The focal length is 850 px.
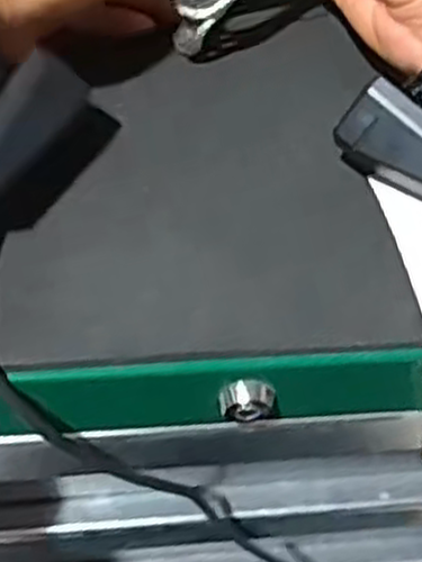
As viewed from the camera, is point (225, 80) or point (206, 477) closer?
point (225, 80)

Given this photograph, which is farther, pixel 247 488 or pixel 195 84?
pixel 247 488

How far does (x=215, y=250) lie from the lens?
33.2 cm

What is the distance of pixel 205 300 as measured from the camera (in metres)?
0.320

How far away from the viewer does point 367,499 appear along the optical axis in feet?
1.450

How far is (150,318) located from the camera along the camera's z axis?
0.314 metres

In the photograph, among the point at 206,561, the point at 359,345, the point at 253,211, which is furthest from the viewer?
the point at 206,561

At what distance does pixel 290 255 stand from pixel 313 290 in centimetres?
1.8

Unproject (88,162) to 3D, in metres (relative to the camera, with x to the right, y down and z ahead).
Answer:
(-0.052, -0.050, 0.356)

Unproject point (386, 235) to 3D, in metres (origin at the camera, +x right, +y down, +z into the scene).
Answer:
(0.070, -0.018, 0.337)

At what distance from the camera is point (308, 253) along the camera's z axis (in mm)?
330

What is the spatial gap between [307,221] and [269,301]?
0.136 ft

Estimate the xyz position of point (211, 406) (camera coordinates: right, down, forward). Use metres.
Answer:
(0.000, 0.046, 0.323)

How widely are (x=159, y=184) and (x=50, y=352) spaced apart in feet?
0.286

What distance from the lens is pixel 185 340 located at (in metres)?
0.310

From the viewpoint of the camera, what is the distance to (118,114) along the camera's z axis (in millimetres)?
378

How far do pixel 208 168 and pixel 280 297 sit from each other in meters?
0.073

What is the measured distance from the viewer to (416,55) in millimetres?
356

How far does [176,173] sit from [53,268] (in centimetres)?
6.8

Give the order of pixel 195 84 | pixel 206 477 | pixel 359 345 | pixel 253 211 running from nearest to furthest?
1. pixel 359 345
2. pixel 253 211
3. pixel 195 84
4. pixel 206 477

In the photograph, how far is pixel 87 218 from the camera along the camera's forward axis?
0.339m

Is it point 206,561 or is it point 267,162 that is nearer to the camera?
point 267,162

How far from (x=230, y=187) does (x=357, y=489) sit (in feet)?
0.593
